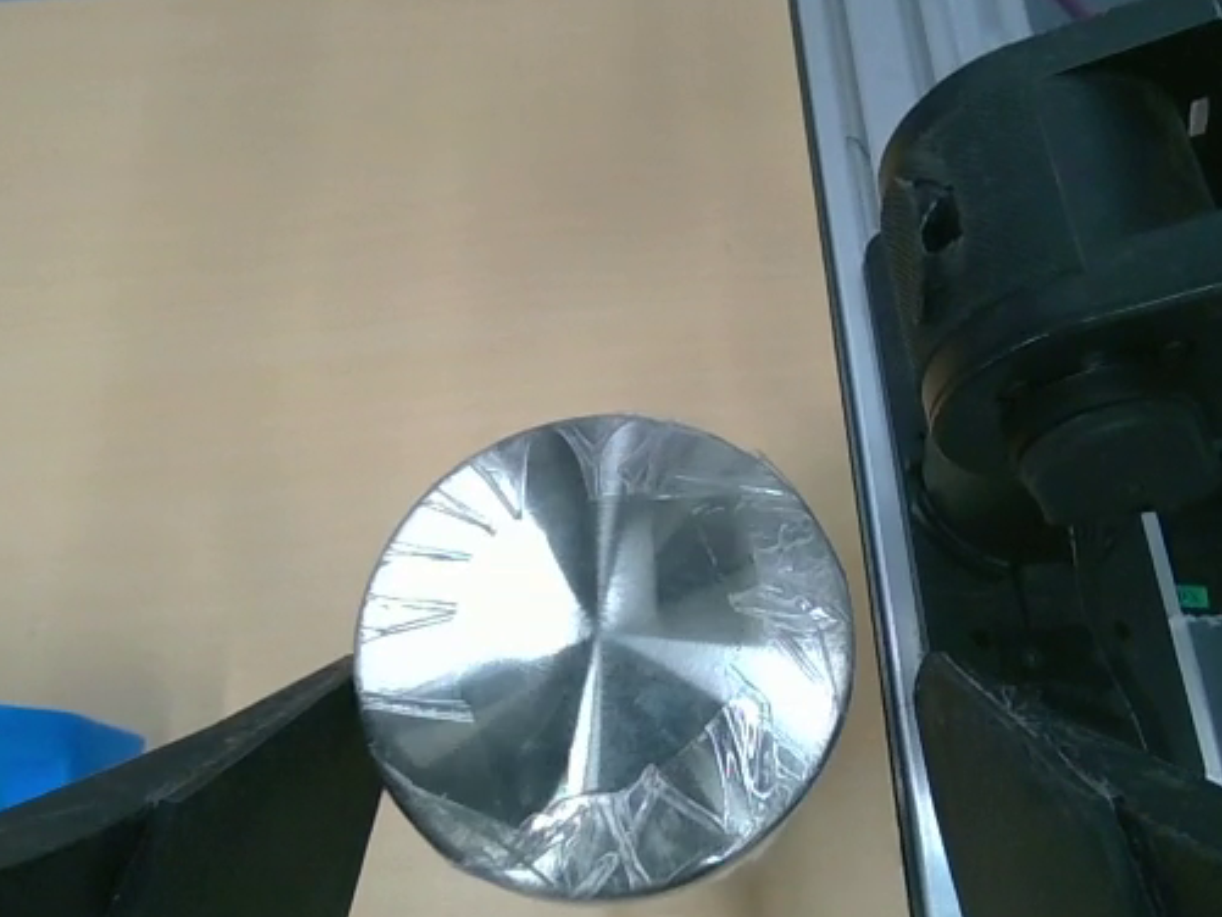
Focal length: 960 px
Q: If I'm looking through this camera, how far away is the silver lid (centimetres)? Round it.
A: 12 cm
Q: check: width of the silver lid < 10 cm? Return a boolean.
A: True
